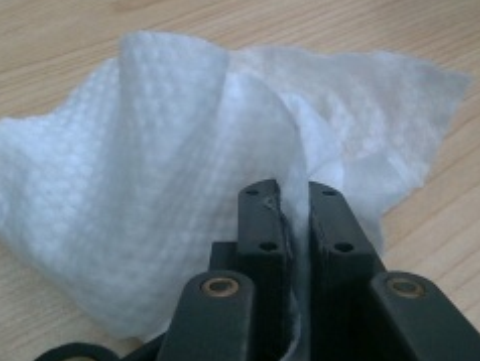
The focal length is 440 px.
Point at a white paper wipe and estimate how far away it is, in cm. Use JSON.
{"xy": [101, 182], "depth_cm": 10.0}
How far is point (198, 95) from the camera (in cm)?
10.1
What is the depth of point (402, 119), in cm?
12.1
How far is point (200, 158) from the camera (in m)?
0.10
